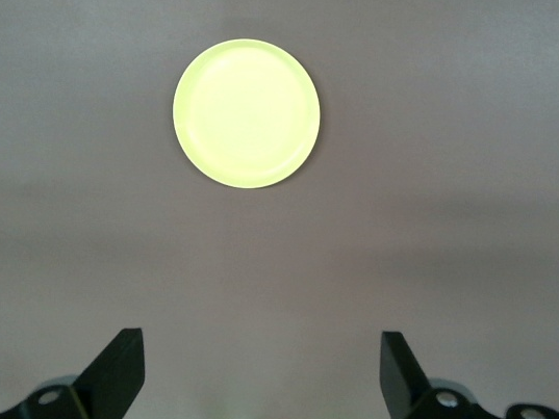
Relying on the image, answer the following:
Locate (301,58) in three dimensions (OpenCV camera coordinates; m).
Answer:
(0.027, -0.187, 0.492)

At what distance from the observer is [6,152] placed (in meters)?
0.548

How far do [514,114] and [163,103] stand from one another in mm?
448

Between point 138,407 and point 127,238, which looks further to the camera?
point 138,407

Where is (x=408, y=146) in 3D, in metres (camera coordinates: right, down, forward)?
(0.167, -0.082, 0.513)

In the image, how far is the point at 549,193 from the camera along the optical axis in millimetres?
518

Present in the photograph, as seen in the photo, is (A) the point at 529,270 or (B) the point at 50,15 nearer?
(B) the point at 50,15

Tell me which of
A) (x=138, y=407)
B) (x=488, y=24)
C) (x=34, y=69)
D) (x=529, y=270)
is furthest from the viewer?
(x=138, y=407)

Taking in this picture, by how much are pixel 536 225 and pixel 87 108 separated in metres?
0.616

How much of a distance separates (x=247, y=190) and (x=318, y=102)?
14.9 cm

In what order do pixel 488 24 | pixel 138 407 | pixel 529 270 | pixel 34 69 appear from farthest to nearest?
pixel 138 407 > pixel 529 270 > pixel 34 69 > pixel 488 24

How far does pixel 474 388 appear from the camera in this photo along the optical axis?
606 millimetres

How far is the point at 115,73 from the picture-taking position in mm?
511

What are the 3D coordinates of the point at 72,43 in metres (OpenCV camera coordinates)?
(-0.260, -0.210, 0.504)

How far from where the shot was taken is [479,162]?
513 mm

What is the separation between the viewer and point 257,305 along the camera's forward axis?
589 millimetres

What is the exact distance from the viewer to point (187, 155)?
1.698 feet

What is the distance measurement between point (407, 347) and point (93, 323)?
0.593m

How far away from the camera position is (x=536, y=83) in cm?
48.1

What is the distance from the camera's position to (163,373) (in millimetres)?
631

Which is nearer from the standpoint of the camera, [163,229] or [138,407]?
[163,229]

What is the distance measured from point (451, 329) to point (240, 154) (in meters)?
0.391

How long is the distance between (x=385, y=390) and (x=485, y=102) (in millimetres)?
461
